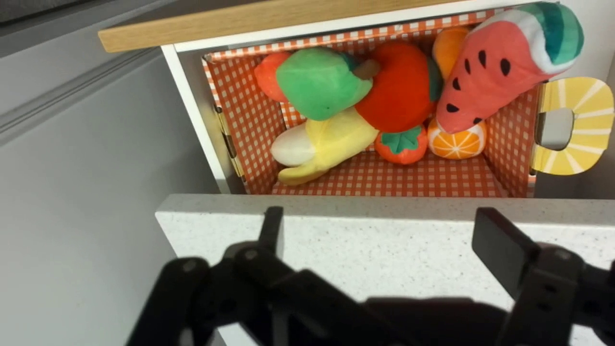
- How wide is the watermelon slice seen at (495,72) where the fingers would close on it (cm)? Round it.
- My estimate is 5 cm.
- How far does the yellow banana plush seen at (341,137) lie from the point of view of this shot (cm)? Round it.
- The camera is 36 cm from the yellow banana plush seen at (341,137).
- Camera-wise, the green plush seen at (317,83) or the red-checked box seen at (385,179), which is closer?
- The green plush is the nearer one.
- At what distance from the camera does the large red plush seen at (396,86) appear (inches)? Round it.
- That's 11 in.
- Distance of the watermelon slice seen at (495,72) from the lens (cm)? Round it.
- 21 cm.
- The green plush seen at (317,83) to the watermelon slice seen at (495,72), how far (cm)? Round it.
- My estimate is 13 cm.
